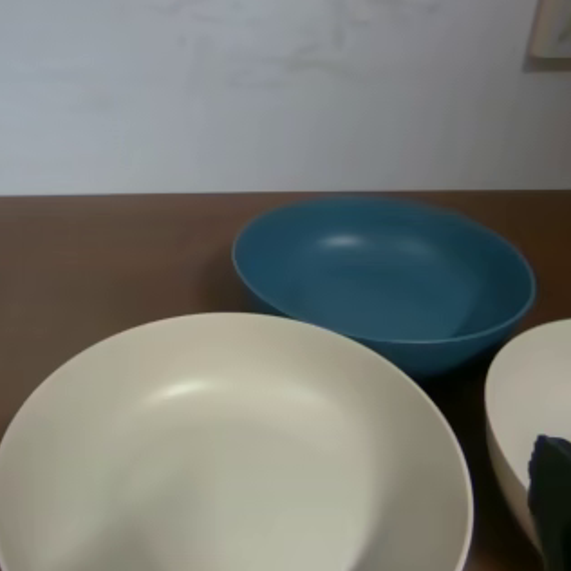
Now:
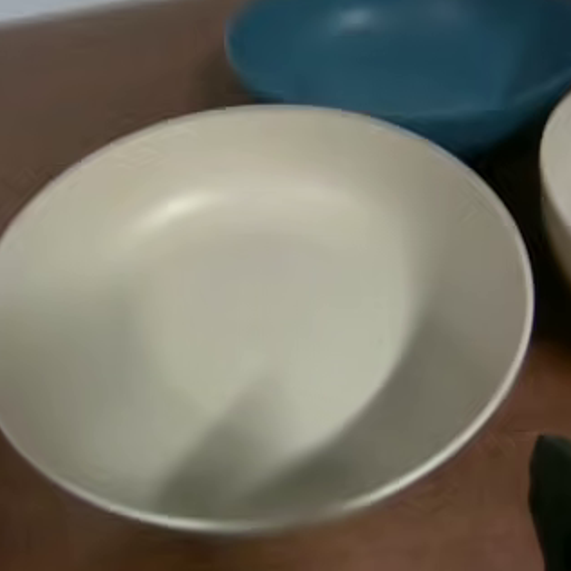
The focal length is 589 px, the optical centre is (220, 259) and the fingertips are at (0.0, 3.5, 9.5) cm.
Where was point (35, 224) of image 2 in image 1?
[57, 388]
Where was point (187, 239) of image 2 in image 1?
[184, 418]
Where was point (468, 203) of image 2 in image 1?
[425, 420]
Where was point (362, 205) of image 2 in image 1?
[338, 410]
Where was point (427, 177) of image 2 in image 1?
[392, 394]
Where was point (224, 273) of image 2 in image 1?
[214, 455]
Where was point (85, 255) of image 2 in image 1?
[95, 419]
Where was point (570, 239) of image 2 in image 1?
[502, 462]
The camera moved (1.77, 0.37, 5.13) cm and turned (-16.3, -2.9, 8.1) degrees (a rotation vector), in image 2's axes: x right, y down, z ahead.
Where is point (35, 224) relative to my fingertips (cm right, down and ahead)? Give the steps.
Same point in image 1: (57, 388)
Lens distortion: small
With the camera's turn undone = (57, 388) rotated by (16.3, 2.9, -8.1) degrees = (100, 237)
Disparity in x = 100 - 35 = 65 px
Pixels from centre = 100 - 220 = -120 px
Depth = (focal length × move right - pixels from centre × move ahead) / disparity = (589 × 1.77 - (-120) × 5.13) / 65 = (1042.53 - (-615.6)) / 65 = 1658.13 / 65 = 25.5 cm
Right of the camera = (x - centre x) × depth / focal length = (35 - 220) × 25.5 / 589 = -8.0 cm
Down from the camera = (y - centre y) × depth / focal length = (224 - 259) × 25.5 / 589 = -1.5 cm
Offset = (right, down, depth) - fingertips = (-8.0, -1.5, 25.5) - (0.0, 3.5, 9.5) = (-8.0, -5.0, 16.0) cm
If I closed now, would that point be between the fingertips? no
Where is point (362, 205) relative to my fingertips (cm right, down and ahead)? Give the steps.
Same point in image 1: (338, 410)
Lens distortion: small, but the point shifts too little to triangulate reliably
Depth by eye ≈ 27.7 cm
Right of the camera = (x - centre x) × depth / focal length = (362 - 220) × 27.7 / 589 = 6.7 cm
Down from the camera = (y - centre y) × depth / focal length = (205 - 259) × 27.7 / 589 = -2.5 cm
Offset = (right, down, depth) - fingertips = (6.7, -2.5, 27.7) - (0.0, 3.5, 9.5) = (6.7, -6.0, 18.2) cm
If I closed now, would that point be between the fingertips? no
